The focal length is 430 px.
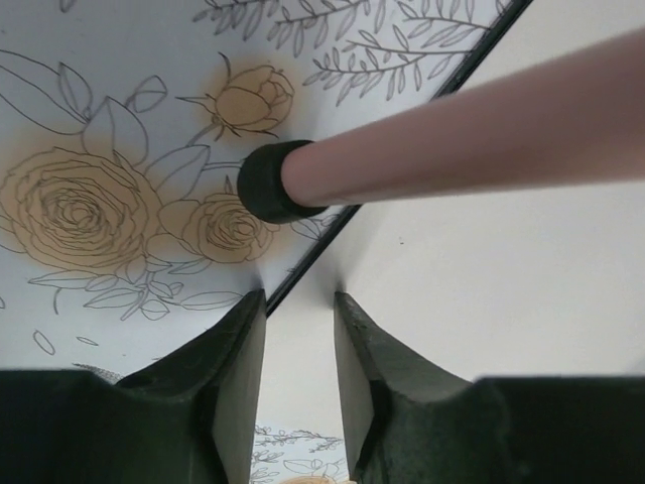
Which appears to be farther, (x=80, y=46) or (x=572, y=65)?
(x=80, y=46)

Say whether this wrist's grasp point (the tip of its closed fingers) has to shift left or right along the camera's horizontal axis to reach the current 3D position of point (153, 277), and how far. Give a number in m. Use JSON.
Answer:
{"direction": "left", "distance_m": 0.045}

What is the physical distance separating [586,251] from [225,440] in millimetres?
153

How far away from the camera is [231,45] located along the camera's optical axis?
0.317ft

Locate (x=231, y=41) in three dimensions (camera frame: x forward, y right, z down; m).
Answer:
(0.096, -0.020, -0.045)

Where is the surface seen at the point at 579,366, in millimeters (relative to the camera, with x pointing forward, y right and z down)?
(224, 132, 64)

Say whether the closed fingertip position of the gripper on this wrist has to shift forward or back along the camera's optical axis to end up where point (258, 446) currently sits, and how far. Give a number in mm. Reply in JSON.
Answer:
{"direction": "forward", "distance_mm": 66}

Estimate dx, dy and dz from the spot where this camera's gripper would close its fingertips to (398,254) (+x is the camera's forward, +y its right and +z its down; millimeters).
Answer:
(-1, 34, -16)

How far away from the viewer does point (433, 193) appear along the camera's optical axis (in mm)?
65

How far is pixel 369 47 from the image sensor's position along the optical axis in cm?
10.3

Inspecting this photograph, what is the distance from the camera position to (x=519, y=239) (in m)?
0.153

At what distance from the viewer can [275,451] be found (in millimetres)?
221

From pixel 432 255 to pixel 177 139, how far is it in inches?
3.58

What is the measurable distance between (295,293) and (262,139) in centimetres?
5.9

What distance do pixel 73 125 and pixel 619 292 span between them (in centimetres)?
21.2

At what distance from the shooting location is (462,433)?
3.9 centimetres

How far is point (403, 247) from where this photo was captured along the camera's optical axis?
14.6cm

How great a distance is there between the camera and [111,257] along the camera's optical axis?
4.96 inches

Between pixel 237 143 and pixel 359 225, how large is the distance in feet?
0.151

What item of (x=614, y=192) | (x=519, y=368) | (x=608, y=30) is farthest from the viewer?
(x=519, y=368)

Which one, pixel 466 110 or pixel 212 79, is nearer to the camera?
pixel 466 110

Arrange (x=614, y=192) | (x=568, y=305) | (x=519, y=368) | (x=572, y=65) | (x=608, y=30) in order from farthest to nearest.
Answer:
(x=519, y=368) → (x=568, y=305) → (x=614, y=192) → (x=608, y=30) → (x=572, y=65)

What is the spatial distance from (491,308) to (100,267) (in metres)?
0.144

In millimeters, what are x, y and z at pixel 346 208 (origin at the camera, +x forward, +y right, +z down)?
(131, 7, -10)

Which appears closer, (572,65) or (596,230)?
(572,65)

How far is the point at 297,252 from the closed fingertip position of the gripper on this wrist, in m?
0.020

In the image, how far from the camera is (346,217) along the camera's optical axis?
0.440ft
